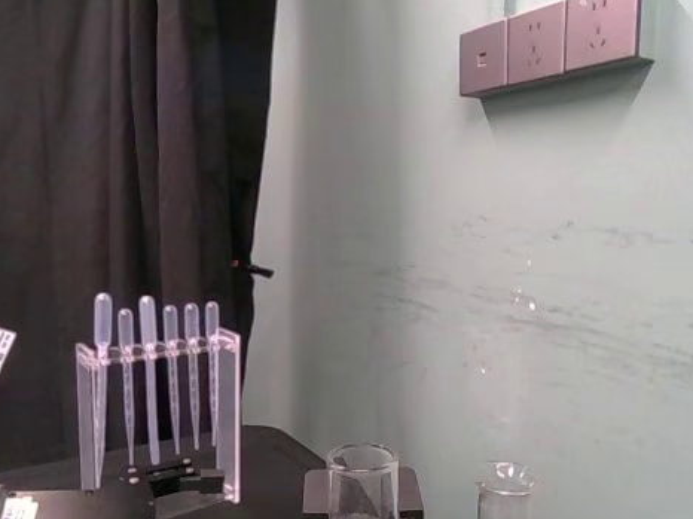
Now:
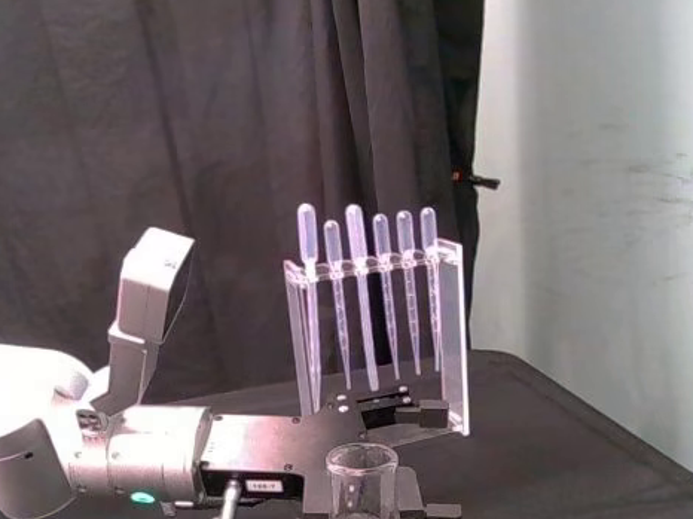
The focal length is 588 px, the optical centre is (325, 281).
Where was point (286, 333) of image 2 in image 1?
[55, 410]
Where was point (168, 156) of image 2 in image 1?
out of view
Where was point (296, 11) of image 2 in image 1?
[94, 96]
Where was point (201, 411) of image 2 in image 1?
out of view
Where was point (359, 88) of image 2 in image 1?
[151, 178]
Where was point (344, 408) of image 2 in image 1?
[134, 479]
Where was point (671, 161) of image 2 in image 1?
[405, 270]
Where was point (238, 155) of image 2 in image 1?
[18, 224]
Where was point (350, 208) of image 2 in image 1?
[143, 299]
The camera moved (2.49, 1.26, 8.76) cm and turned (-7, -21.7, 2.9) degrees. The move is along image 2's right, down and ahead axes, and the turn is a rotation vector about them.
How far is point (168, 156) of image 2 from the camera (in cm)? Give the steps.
Same point in image 1: out of view, so can't triangulate
Depth by eye: about 118.0 cm
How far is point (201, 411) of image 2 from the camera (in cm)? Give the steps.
Same point in image 1: out of view, so can't triangulate
Depth by eye: about 35.9 cm
